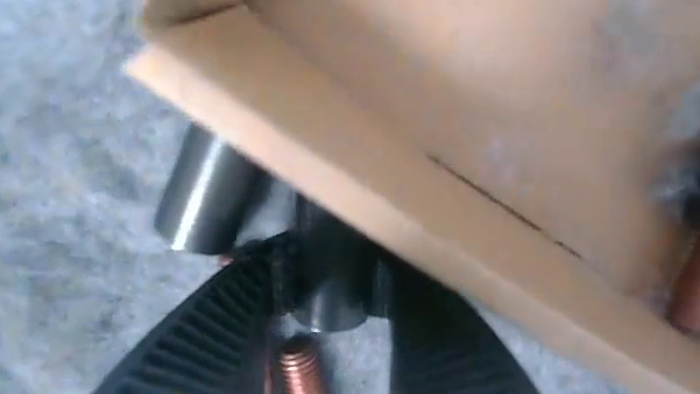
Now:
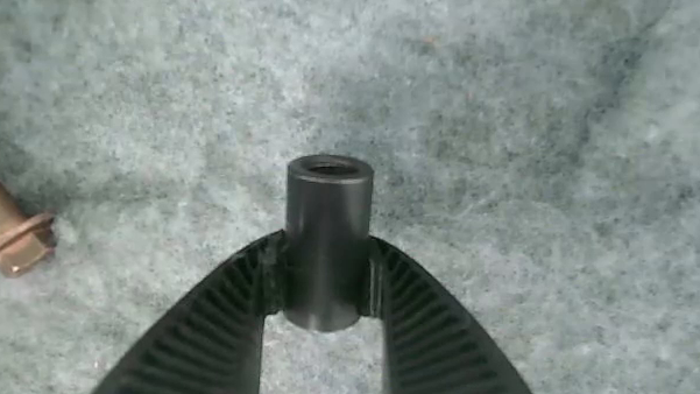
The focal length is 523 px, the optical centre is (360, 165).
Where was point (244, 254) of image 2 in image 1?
on the gripper
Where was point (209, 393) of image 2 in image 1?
on the gripper
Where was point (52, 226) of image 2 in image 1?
out of view
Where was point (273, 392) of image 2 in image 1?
out of view
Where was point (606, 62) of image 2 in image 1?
out of view
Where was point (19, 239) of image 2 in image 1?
out of view
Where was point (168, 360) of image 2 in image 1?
on the gripper
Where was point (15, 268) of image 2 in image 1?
out of view
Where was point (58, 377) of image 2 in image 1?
out of view
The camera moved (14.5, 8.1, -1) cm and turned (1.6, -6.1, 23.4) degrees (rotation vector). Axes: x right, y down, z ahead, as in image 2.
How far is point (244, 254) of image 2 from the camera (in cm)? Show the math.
Same point in image 1: it moves with the camera, so can't triangulate
Depth: about 11.6 cm
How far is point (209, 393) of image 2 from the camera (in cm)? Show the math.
Same point in image 1: it moves with the camera, so can't triangulate
Depth: about 8.5 cm
